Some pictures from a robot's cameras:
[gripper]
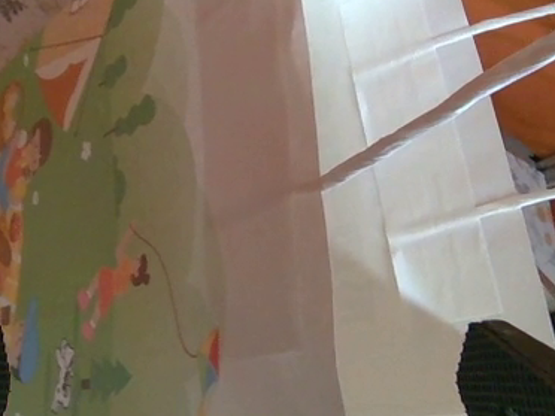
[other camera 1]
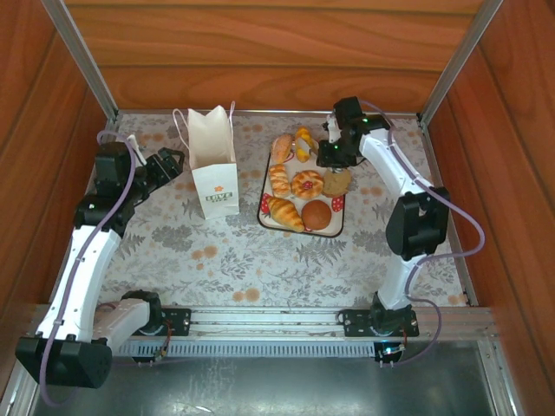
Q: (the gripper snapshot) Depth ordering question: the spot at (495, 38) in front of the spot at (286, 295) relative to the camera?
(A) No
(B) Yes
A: (A)
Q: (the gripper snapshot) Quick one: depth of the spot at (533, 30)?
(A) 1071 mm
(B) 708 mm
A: (B)
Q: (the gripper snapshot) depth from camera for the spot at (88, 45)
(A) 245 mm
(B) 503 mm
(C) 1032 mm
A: (A)
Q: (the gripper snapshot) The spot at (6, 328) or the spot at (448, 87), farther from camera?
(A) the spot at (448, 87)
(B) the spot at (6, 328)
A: (B)
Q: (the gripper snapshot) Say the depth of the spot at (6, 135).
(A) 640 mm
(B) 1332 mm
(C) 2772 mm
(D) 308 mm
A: (D)
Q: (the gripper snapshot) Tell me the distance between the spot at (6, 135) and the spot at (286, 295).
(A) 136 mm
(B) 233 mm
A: (B)
